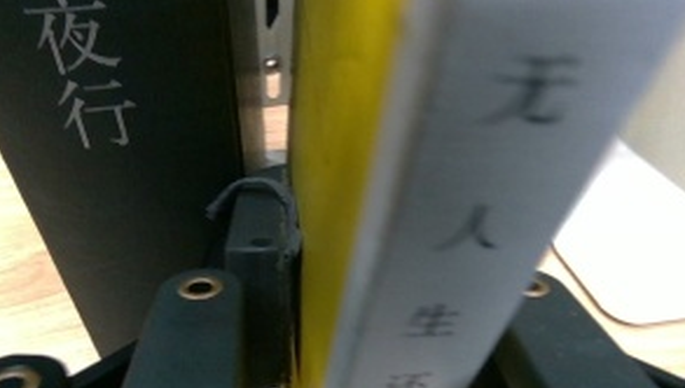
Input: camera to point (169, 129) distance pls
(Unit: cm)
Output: 7.7
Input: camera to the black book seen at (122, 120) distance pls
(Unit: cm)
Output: 7.3
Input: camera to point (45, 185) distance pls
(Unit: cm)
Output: 7.7
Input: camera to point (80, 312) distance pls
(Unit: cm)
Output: 9.0
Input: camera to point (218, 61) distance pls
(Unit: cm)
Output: 7.3
